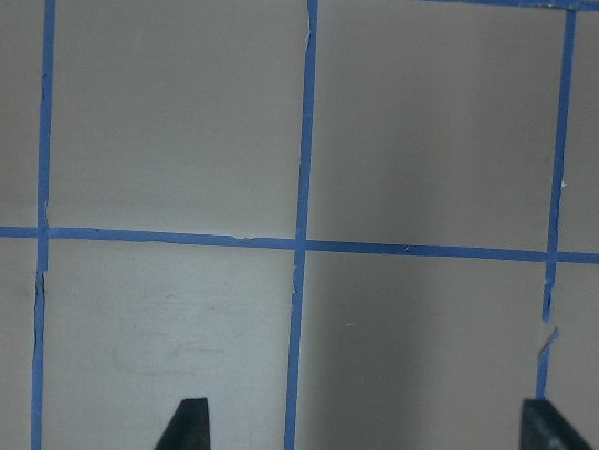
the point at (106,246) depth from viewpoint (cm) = 48.9
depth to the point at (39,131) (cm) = 48.5
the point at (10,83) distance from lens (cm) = 48.4
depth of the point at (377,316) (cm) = 48.7
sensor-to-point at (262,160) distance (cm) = 48.3
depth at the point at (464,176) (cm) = 48.0
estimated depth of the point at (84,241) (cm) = 48.9
